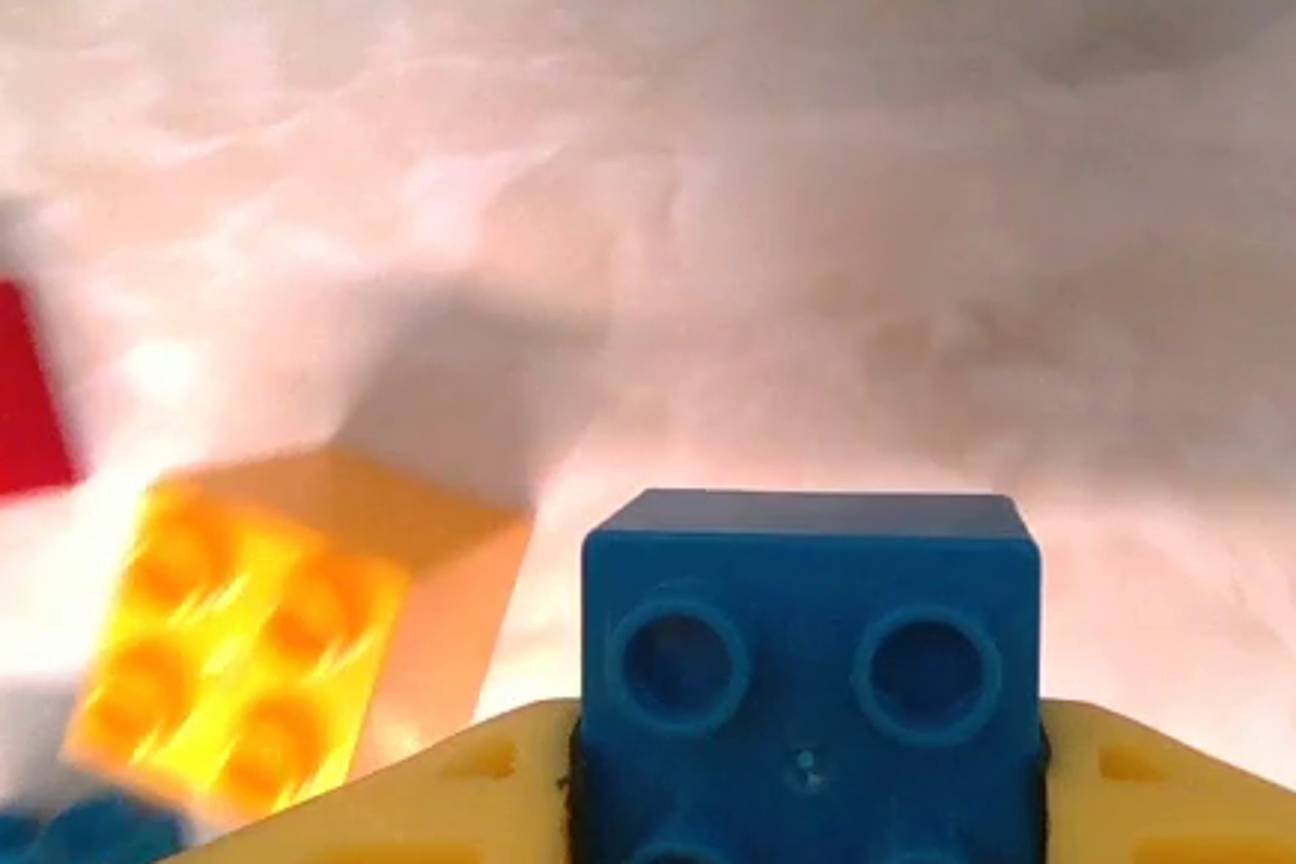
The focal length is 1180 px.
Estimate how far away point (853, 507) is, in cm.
8.9
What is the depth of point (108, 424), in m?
0.167
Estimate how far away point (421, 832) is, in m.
0.070
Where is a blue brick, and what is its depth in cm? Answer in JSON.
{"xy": [811, 749], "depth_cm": 7.7}
